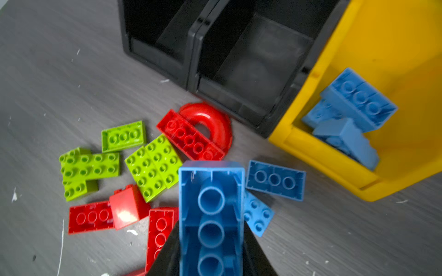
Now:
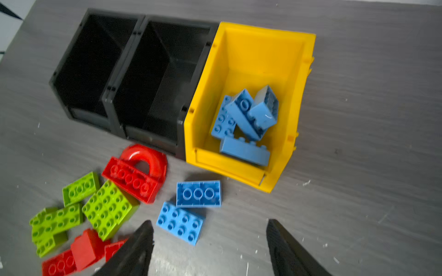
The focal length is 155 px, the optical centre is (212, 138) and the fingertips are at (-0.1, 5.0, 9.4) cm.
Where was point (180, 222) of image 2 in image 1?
[246, 206]
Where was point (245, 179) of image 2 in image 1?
[344, 179]
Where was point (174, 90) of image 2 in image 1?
[245, 51]
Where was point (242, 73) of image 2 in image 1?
[348, 53]
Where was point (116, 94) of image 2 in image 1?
[209, 30]
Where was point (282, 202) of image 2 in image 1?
[368, 215]
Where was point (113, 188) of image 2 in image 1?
[167, 147]
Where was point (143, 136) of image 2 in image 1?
[219, 93]
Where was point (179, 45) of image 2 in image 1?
out of view
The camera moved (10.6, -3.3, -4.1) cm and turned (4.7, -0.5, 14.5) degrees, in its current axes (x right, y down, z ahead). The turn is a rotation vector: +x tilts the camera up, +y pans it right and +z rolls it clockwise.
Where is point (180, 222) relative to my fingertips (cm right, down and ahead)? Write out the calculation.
In image 1: (246, 206)
Lens distortion: small
Without the rotation = (246, 206) rotated by (-4.7, 0.5, -14.5) degrees = (267, 210)
Parallax in x = 267 - 180 = 87 px
Pixels from centre = 267 - 212 = 55 px
Depth = (focal length * move right - pixels from centre * move ahead) / parallax = (155 * 10.6 - 55 * (-4.1)) / 87 = (1643 - (-225.5)) / 87 = 1868.5 / 87 = 21.5 cm
Right of the camera ~ -4.3 cm
Down from the camera ~ 10.9 cm
Offset = (right, down, depth) - fingertips = (-4.3, 10.9, 21.5) - (-0.1, 5.0, 9.4) = (-4.2, 5.9, 12.1) cm
Between the fingers? no
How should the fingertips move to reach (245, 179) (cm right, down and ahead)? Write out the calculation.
In image 1: (344, 179)
Lens distortion: small
Without the rotation = (344, 179) rotated by (-4.7, 0.5, -14.5) degrees = (356, 157)
Parallax in x = 356 - 245 = 111 px
Pixels from centre = 356 - 212 = 144 px
Depth = (focal length * move right - pixels from centre * move ahead) / parallax = (155 * 10.6 - 144 * (-4.1)) / 111 = (1643 - (-590.4)) / 111 = 2233.4 / 111 = 20.1 cm
Right of the camera ~ 4.4 cm
Down from the camera ~ 5.0 cm
Offset = (right, down, depth) - fingertips = (4.4, 5.0, 20.1) - (-0.1, 5.0, 9.4) = (4.5, 0.0, 10.7) cm
Between the fingers? no
